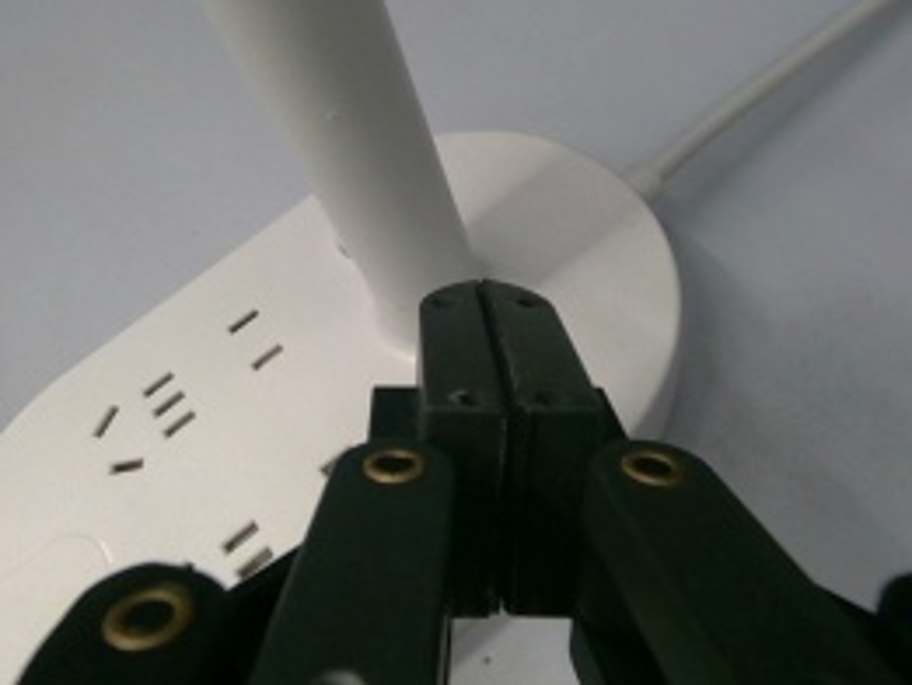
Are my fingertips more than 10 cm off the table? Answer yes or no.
No
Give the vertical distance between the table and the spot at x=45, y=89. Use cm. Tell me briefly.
It's 0.0 cm up.
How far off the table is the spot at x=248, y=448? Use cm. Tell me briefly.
Its height is 3.1 cm.
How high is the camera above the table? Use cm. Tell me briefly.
The camera is at 17.2 cm.
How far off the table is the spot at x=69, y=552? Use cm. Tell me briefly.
Its height is 3.1 cm.
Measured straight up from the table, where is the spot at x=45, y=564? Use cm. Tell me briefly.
Its height is 3.1 cm.
